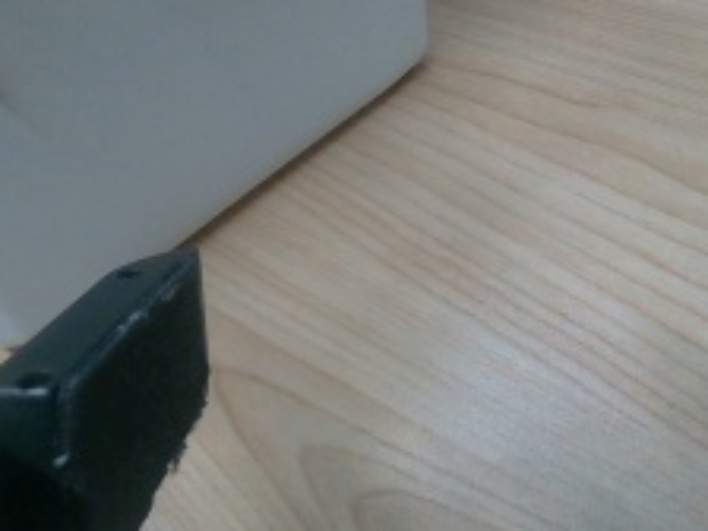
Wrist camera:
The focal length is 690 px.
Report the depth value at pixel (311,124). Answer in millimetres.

201 mm

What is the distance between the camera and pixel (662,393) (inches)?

5.2 in

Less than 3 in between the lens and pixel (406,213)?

no

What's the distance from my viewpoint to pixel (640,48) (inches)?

8.4 in

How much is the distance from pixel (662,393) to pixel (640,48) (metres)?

0.129 m

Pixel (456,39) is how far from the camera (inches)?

9.3 in

